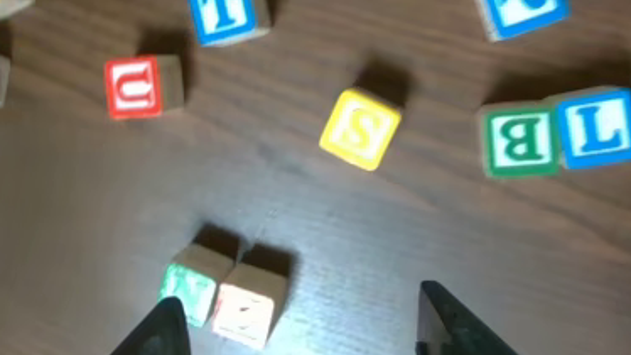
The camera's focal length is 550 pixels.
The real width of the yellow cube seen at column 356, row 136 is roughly 30 mm.
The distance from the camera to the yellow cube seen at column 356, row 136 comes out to 260 mm.
